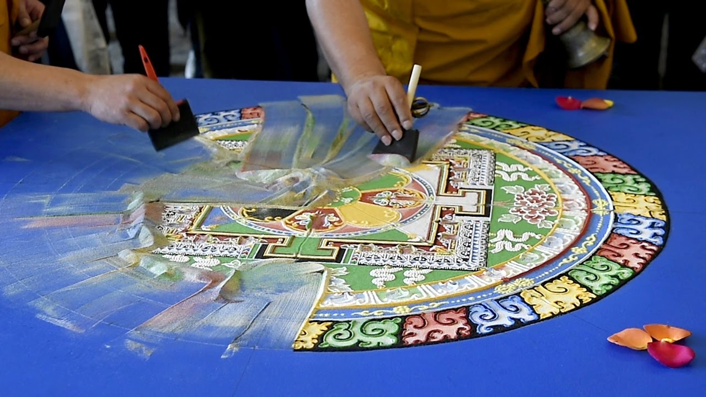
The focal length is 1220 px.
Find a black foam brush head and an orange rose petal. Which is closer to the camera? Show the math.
Black foam brush head: pixel (176, 129), depth ≈ 183.9 cm
Orange rose petal: pixel (631, 338), depth ≈ 134.8 cm
Compare the depths: 134.8 < 183.9
Answer: orange rose petal
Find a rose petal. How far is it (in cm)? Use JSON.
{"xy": [670, 353], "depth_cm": 132.5}
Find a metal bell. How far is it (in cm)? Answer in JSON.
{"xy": [583, 45], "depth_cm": 207.4}
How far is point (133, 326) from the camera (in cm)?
139.3
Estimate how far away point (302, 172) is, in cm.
174.5
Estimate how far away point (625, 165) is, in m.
1.76
